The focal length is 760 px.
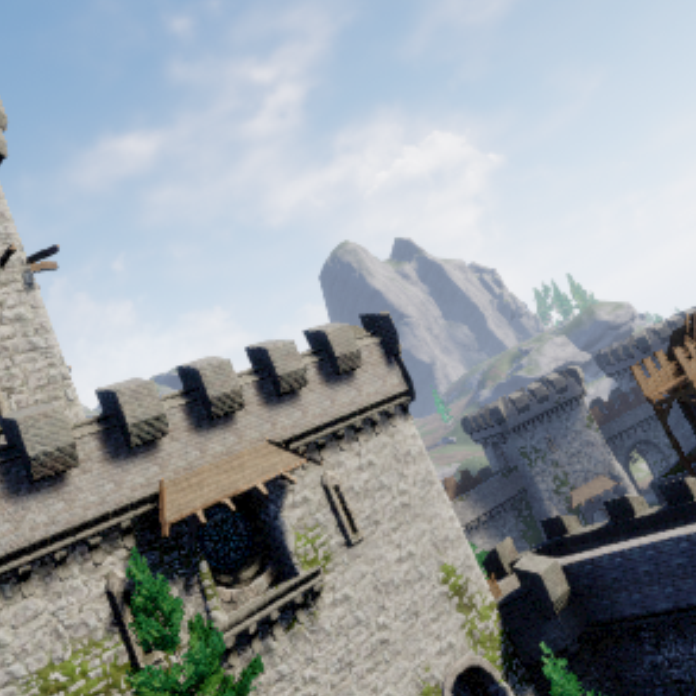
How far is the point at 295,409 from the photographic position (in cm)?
2878

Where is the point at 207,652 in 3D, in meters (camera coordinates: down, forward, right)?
(7.12, 19.27, -3.26)

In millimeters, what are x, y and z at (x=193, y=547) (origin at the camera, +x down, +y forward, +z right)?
(6080, 24909, -4731)

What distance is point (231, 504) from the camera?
24819 millimetres

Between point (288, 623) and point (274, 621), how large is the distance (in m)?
0.76

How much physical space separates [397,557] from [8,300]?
58.3 ft

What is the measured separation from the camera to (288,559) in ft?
87.9

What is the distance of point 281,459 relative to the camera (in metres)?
27.0

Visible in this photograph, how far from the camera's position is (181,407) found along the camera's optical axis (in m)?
26.0

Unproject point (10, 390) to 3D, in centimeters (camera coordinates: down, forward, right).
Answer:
(139, 2882, -1219)

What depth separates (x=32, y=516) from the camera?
2212 centimetres

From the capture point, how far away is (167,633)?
19955 mm

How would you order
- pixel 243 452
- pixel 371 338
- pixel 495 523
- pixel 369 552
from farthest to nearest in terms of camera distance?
pixel 495 523 → pixel 371 338 → pixel 369 552 → pixel 243 452

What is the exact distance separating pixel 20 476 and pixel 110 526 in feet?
9.64

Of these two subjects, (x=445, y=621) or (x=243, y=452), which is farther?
(x=445, y=621)

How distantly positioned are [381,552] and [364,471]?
9.87 feet

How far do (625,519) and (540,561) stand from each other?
18.7ft

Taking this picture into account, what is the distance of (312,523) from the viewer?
27.9 m

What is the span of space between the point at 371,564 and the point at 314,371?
737cm

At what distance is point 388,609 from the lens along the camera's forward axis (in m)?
28.5

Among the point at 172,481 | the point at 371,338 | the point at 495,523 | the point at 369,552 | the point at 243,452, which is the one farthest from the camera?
the point at 495,523

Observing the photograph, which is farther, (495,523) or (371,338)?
(495,523)

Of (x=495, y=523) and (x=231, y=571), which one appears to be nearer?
(x=231, y=571)
